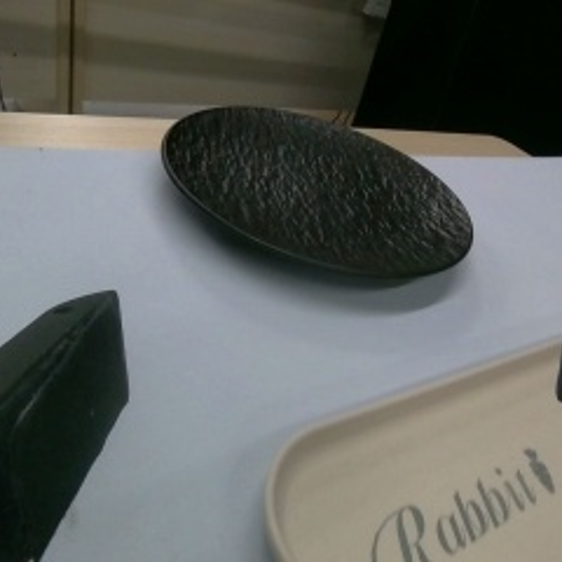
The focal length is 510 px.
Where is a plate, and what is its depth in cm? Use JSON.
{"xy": [314, 190], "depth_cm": 34.7}
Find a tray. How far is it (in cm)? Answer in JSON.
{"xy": [455, 474], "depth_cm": 19.6}
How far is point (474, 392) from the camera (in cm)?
23.5
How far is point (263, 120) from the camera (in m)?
0.391
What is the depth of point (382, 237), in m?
0.317
